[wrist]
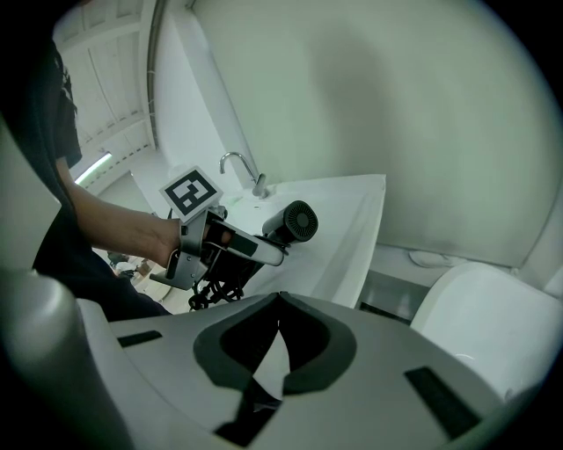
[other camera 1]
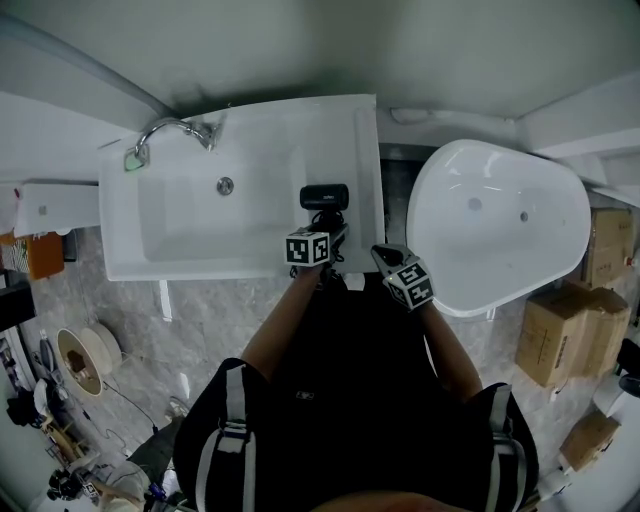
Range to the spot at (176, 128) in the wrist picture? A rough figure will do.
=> Roughly 37 inches
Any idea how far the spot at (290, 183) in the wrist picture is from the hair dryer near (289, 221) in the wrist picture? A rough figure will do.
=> Roughly 16 inches
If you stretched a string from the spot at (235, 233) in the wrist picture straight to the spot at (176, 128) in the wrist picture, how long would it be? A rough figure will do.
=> Roughly 64 inches
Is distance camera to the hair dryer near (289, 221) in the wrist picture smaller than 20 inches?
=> Yes
